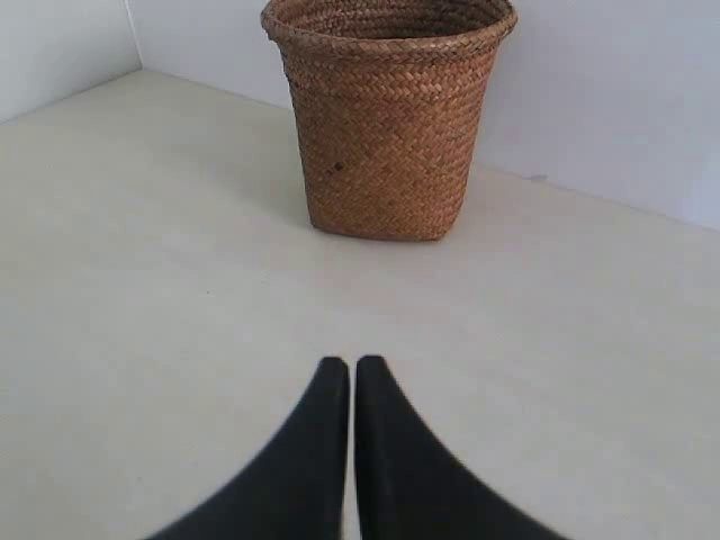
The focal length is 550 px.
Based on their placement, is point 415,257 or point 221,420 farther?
point 415,257

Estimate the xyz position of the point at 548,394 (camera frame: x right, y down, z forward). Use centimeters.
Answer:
(15.9, 12.3, 46.6)

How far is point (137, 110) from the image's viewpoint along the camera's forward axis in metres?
0.980

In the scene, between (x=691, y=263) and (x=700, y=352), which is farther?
(x=691, y=263)

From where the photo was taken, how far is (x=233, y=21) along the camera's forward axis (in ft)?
3.010

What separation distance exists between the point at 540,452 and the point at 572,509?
0.146 feet

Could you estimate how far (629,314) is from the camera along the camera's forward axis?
1.763 feet

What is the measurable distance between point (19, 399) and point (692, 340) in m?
0.597

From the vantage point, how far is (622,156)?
655mm

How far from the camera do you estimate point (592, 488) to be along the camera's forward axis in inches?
15.72

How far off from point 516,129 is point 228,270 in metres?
0.403

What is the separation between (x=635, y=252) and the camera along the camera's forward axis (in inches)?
24.09

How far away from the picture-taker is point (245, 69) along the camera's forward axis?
964 mm

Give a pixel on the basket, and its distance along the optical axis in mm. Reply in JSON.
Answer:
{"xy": [388, 118], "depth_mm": 534}

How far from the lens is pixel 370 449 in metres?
0.084

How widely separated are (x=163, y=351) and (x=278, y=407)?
13.4 centimetres

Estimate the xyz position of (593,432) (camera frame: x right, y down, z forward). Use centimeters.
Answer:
(18.3, 14.5, 43.6)

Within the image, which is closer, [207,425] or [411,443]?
[411,443]
